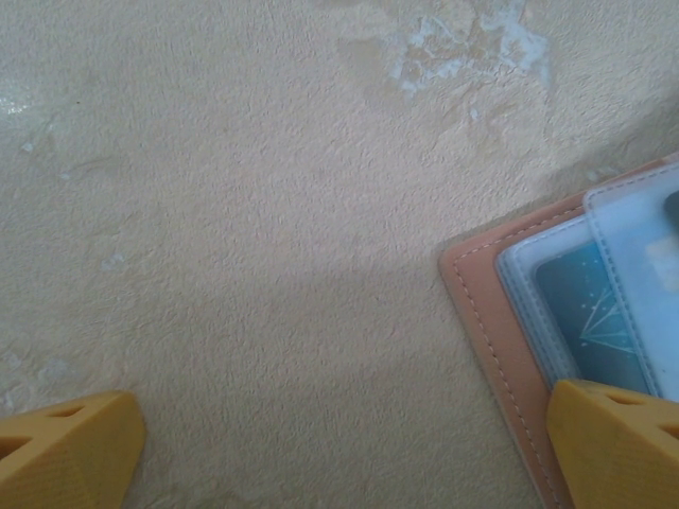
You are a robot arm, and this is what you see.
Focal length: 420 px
the surface at (61, 164) distance from lens:
4.0 in
lens-to-teal card @ (589, 318) distance:
3.6 in
measured depth of the surface at (316, 212):
4.0 in
the surface at (605, 333) distance to camera:
3.6 in
Euclidean distance the teal card @ (589, 318) to the surface at (612, 49):
2.8 in
estimated depth of the surface at (84, 73):
4.1 in
true distance the surface at (121, 125) to the surface at (398, 152):
2.7 in
